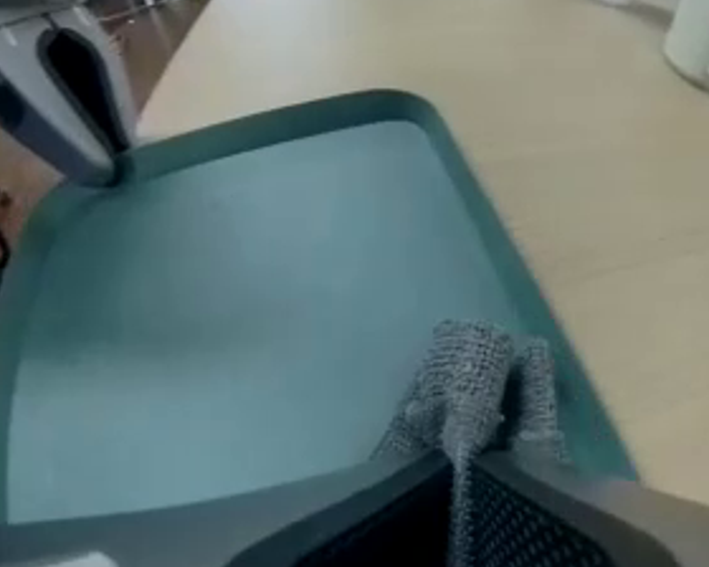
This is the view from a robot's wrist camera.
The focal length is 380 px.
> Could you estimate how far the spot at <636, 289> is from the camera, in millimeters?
131mm, roughly.
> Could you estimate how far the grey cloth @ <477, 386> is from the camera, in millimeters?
111mm, roughly.
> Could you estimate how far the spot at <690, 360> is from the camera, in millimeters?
110mm, roughly.
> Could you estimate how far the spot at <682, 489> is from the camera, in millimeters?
89mm, roughly.
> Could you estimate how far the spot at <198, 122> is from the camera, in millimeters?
248mm, roughly.
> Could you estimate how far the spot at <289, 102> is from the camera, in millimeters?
242mm, roughly.
